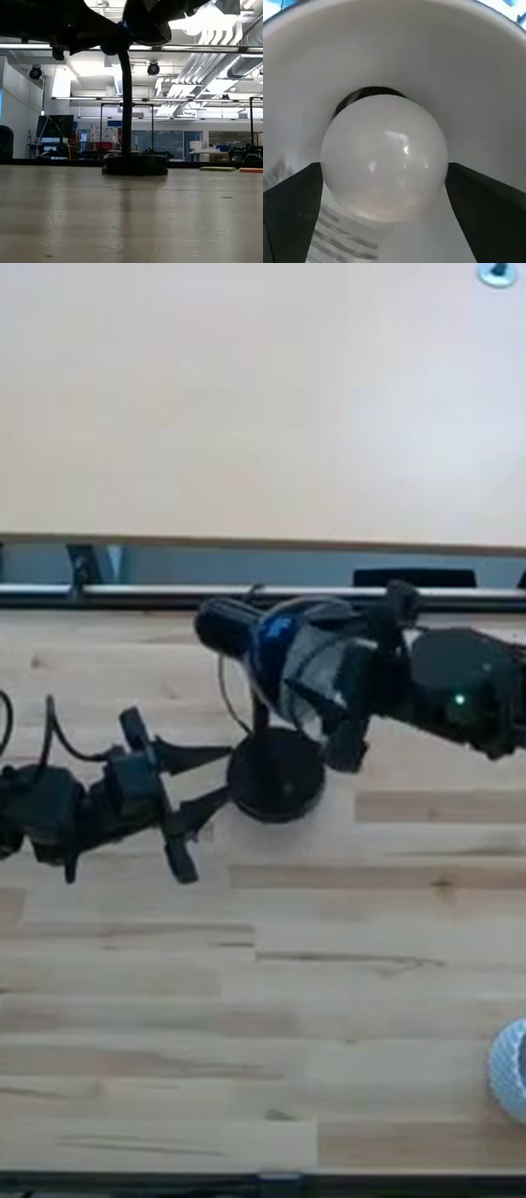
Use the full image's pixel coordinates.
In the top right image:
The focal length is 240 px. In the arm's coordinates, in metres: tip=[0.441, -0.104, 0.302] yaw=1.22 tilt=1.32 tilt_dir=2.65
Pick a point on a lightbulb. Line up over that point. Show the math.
Lightbulb: pixel (383, 158)
Where the gripper would land: (386, 172)
Gap right in the picture ≈ -0.010 m
Gap up in the picture ≈ -0.008 m (measured in the arm's xy plane; from this camera angle, the point appears above the landing spot)
Picture right, in the arm's axes = (cos(yaw), sin(yaw)) = (cos(1.22), sin(1.22)) = (0.344, 0.939)
Picture up, in the arm's axes = (-sin(yaw), cos(yaw)) = (-0.939, 0.344)
Move = gap right × picture right + gap up × picture up = -0.010 × (0.344, 0.939) + (-0.008) × (-0.939, 0.344) = (0.004, -0.012) m
Target = tip + move = (0.441, -0.104) + (0.004, -0.012) = (0.445, -0.116) m
Length of the move = √(0.004² + (-0.012)²) = 0.013 m
Lined up before moving (within 0.02 m)? 0.013 < 0.02, so yes
